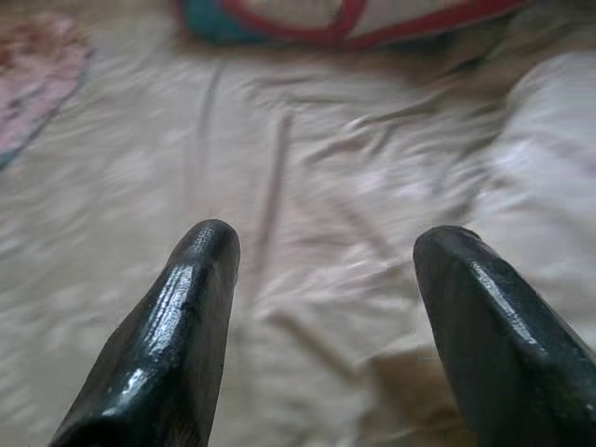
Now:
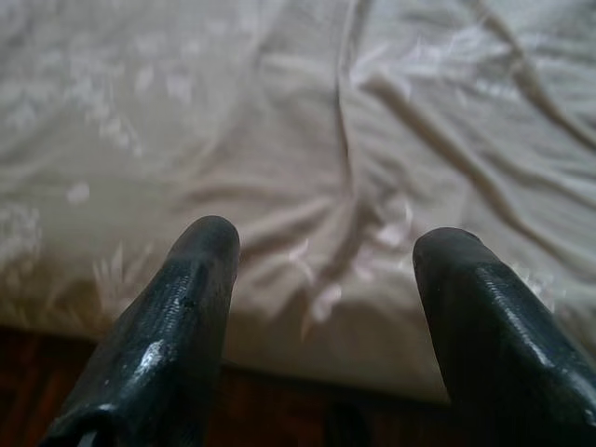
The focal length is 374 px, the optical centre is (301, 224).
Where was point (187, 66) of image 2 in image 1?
[101, 317]
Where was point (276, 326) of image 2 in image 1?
out of view
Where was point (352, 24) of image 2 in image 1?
[255, 255]
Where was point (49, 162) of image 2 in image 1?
out of view
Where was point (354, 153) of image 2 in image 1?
[262, 396]
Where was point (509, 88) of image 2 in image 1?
[400, 300]
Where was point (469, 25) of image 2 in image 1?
[357, 243]
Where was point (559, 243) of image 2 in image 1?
out of view
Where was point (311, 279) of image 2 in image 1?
out of view
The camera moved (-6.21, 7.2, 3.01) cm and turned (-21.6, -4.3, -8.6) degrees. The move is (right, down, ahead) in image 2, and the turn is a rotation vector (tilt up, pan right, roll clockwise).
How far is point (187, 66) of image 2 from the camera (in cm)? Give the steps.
Same point in image 1: (101, 317)
Lens distortion: small
Corrected for the turn = (101, 317) rotated by (21.6, 4.3, 8.6) degrees = (136, 146)
Shift in y = 146 − 66 = 80 px
Pixels from centre = 146 − 224 = -78 px
Depth = (focal length × move down − pixels from centre × move ahead) ÷ shift = (374 × 7.2 − (-78) × 3.01) ÷ 80 = (2692.8 − (-234.78)) ÷ 80 = 2927.58 ÷ 80 = 36.6 cm
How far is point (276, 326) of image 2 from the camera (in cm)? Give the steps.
Same point in image 1: out of view, so can't triangulate
Depth ≈ 28.0 cm
